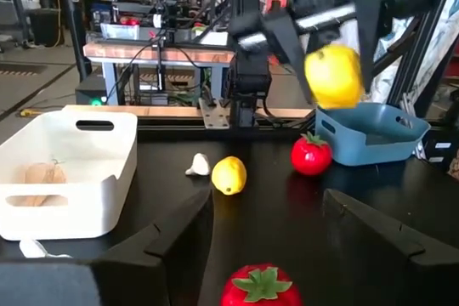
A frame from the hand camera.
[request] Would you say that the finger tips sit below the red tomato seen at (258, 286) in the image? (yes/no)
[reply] No.
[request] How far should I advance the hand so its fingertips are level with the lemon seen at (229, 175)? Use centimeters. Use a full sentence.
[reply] The axial distance from the jaws to the lemon seen at (229, 175) is 26.6 centimeters.
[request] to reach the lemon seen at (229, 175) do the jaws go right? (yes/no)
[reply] no
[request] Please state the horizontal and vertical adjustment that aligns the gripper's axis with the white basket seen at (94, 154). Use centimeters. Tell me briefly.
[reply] Move 26.1 centimeters to the left and 9.7 centimeters down.
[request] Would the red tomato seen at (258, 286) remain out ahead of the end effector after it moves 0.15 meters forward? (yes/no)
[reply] no
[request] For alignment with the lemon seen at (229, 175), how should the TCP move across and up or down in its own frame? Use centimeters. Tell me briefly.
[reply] Shift 3.6 centimeters to the left and 10.7 centimeters down.
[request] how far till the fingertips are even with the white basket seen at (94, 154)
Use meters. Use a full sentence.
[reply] Ignoring sideways offset, the white basket seen at (94, 154) is ahead of the fingertips along the tool axis by 0.327 meters.
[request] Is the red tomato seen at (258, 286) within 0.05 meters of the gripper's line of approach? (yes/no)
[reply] no
